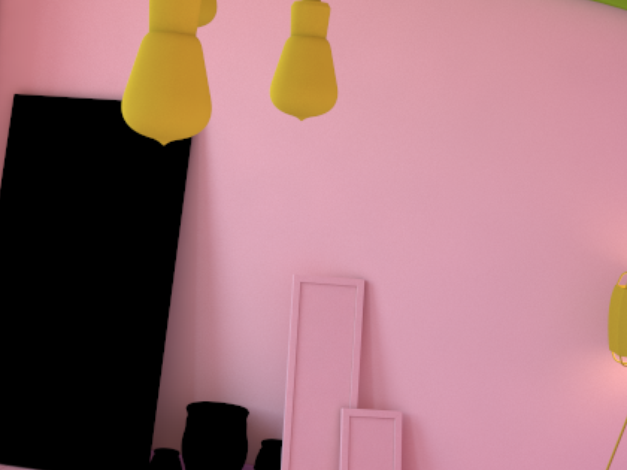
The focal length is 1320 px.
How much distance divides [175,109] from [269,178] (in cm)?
634

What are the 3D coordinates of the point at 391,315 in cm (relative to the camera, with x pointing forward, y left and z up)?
(767, -44, -46)

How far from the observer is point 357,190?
7676 millimetres

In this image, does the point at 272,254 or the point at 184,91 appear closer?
the point at 184,91

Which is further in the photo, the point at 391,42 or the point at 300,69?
the point at 391,42

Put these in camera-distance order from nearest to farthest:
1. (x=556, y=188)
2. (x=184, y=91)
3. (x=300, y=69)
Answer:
1. (x=184, y=91)
2. (x=300, y=69)
3. (x=556, y=188)

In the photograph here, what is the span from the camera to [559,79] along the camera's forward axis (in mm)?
7450

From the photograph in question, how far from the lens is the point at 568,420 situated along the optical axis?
752cm

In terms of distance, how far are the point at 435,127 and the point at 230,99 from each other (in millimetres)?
1201

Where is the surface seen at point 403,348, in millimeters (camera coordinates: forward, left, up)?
(7663, -507, -645)

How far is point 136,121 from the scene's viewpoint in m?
1.45

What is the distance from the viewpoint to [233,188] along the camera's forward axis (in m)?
7.80

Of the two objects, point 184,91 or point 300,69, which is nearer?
point 184,91

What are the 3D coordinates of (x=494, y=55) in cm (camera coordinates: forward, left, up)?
(751, -100, 100)

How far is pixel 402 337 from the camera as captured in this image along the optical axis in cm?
766

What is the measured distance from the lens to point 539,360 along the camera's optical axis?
753 centimetres

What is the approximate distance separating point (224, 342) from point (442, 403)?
4.28 ft

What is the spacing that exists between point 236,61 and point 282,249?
114 centimetres

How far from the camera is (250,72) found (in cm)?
776

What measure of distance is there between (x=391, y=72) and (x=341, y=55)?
12.1 inches

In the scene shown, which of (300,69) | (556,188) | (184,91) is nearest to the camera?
(184,91)

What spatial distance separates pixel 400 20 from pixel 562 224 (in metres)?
1.45

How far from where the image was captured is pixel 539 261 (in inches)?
296
